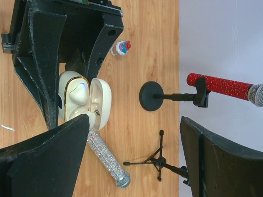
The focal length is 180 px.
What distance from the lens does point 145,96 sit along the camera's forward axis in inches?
24.72

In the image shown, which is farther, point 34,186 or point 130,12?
point 130,12

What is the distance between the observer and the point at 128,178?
56.1 cm

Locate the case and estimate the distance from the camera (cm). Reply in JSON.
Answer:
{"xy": [73, 97], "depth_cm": 15.3}

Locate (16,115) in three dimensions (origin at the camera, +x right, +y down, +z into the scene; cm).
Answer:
(-26.7, 4.0, 42.5)

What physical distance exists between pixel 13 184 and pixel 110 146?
52.2 cm

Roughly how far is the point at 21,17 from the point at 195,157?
164mm

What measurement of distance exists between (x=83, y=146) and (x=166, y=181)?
689 mm

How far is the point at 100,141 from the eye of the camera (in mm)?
510

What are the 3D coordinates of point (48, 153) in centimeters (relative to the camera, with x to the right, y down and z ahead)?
(-4.0, 2.6, 8.7)

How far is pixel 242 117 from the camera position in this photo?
1.807ft

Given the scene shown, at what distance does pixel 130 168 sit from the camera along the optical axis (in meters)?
0.62

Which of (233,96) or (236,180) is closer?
(236,180)

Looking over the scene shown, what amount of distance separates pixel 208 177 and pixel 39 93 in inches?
6.65

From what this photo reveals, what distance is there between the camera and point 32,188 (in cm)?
7.6

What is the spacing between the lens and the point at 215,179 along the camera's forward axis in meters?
0.07

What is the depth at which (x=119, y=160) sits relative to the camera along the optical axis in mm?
593

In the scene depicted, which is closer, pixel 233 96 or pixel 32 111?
pixel 233 96

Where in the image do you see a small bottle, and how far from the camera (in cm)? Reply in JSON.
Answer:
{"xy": [121, 47], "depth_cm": 51.4}
